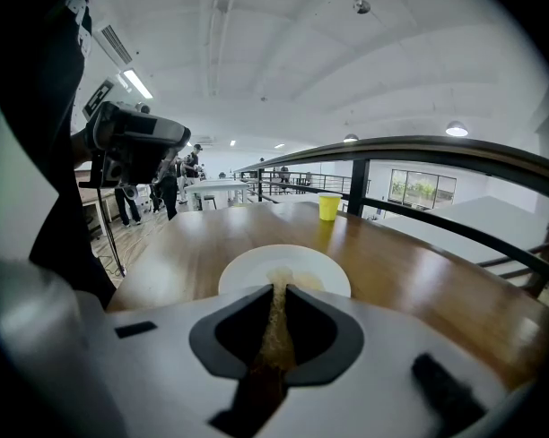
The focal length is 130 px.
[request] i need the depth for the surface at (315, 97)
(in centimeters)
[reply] 308.5 cm
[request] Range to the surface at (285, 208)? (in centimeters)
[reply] 53.0 cm
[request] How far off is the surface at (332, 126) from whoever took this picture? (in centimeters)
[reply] 388.6 cm
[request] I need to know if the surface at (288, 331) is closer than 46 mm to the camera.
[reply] nope
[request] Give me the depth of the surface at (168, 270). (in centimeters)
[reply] 16.2 cm
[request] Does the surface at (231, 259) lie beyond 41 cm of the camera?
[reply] nope
